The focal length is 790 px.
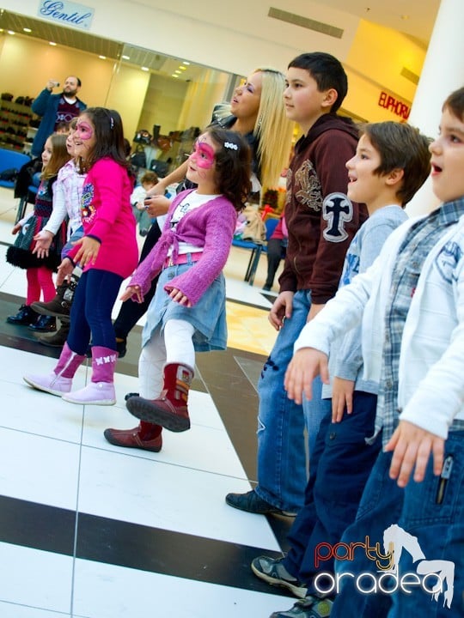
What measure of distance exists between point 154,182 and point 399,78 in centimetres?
749

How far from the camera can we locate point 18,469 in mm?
2521

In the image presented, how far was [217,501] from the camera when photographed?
9.13 feet

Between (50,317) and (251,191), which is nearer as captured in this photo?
(251,191)

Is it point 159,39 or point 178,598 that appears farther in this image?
point 159,39

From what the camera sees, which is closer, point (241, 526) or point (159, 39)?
point (241, 526)

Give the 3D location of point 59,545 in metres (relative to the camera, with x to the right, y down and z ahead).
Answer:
(-0.46, 0.64, 2.12)

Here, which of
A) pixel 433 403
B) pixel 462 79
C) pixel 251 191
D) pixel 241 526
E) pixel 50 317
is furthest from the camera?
pixel 462 79

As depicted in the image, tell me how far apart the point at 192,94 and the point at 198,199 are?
11.9 metres

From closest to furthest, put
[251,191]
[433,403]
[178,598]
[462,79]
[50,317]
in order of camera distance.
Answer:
[433,403] < [178,598] < [251,191] < [50,317] < [462,79]

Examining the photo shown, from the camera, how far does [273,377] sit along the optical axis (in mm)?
2676

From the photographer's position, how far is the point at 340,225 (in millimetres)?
2457

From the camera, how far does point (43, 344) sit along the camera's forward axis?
14.2 ft

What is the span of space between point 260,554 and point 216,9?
43.6 feet

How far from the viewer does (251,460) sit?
338cm

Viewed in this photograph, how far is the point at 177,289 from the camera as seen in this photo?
108 inches

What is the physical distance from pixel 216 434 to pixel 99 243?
3.33 ft

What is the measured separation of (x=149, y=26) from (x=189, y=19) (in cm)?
72

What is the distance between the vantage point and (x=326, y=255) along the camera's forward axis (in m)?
2.44

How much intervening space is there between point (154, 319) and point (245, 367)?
7.72 feet

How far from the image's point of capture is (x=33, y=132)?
19234 millimetres

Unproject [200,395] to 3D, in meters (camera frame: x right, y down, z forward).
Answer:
(-0.17, 0.46, 4.24)

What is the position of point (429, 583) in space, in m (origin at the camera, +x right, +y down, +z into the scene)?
(0.36, 0.50, 1.44)
